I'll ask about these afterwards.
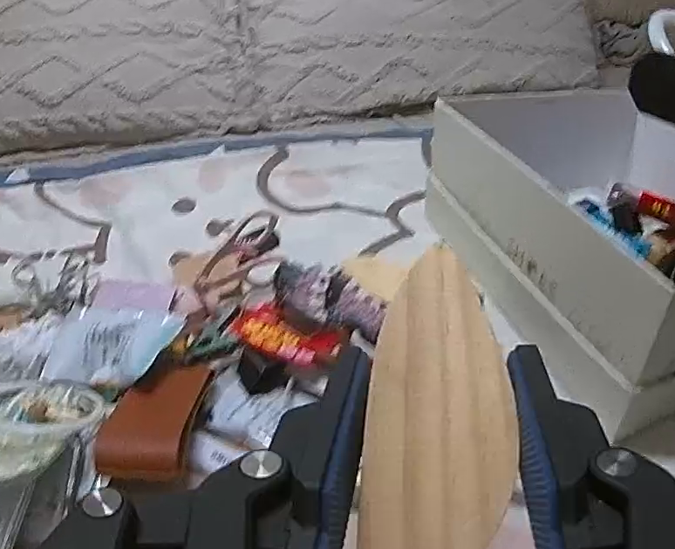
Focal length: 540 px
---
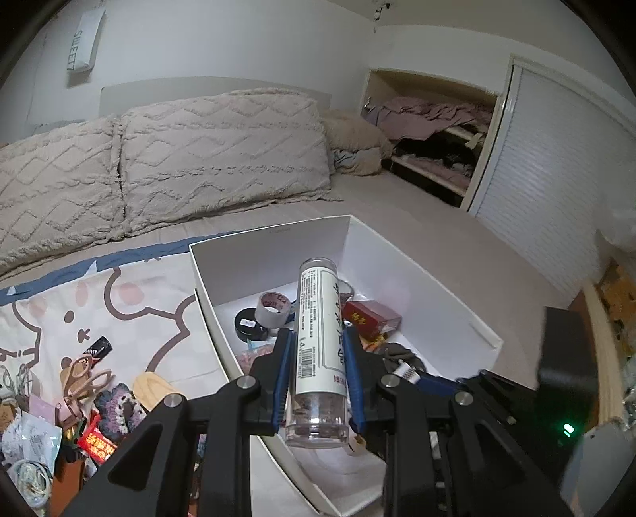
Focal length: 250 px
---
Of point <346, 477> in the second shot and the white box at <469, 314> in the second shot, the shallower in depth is point <346, 477> in the second shot.
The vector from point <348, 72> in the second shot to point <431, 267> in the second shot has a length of 48.0 in.
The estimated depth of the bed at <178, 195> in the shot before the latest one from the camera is 20.7 in.
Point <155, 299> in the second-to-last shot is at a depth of 14.3 in.
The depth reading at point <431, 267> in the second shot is 22.2 in.
